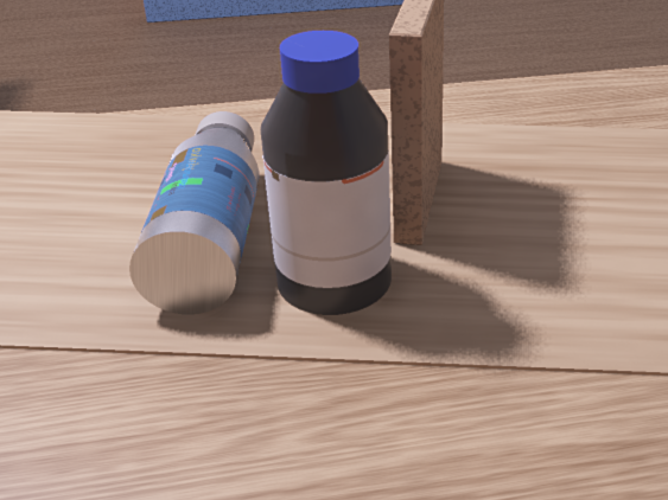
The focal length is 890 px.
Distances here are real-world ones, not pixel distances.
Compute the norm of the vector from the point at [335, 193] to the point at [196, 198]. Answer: 69 mm
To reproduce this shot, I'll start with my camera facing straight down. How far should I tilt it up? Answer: 54 deg
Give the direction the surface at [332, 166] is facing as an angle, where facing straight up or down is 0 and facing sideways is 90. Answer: 90 deg
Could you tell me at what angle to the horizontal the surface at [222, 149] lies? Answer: 22 deg
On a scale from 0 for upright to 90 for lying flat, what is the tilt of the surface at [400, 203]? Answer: 0 deg
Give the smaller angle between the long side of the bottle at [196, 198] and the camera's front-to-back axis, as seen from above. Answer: 5 deg
